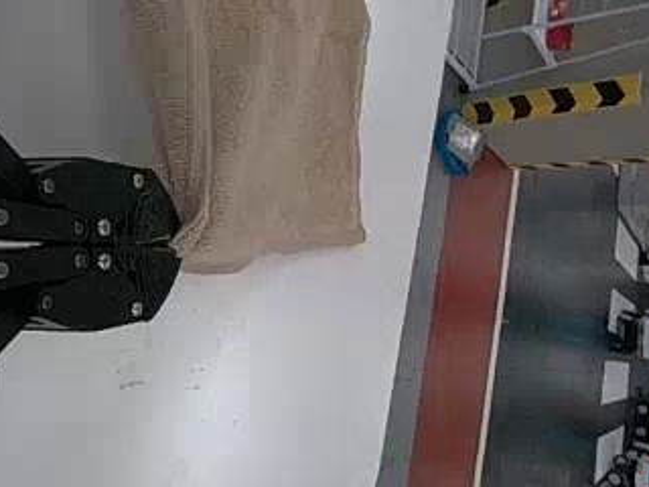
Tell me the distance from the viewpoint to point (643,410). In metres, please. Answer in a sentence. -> I'd estimate 7.30 m.
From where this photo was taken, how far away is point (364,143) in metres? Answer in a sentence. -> The depth is 0.46 m.
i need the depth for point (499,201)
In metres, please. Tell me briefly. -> 2.85 m.
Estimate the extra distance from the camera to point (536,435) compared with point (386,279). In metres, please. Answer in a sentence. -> Point (536,435) is farther by 3.04 m.
